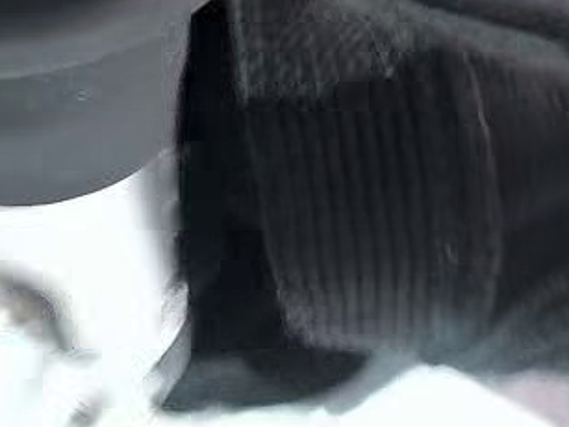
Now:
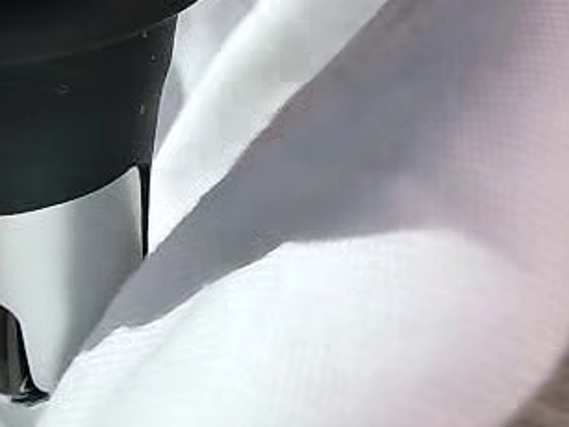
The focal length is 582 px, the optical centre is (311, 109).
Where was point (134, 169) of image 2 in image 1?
on the gripper
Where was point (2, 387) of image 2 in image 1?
on the gripper
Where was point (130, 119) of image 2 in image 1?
on the gripper
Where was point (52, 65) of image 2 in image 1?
on the gripper
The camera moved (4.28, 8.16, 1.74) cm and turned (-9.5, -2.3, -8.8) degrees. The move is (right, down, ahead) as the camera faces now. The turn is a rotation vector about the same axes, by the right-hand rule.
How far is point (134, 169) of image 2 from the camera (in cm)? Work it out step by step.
Match in image 1: it moves with the camera, so can't triangulate
Depth ≈ 7.3 cm
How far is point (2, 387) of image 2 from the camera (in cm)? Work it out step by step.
Match in image 1: it moves with the camera, so can't triangulate
Depth ≈ 8.0 cm
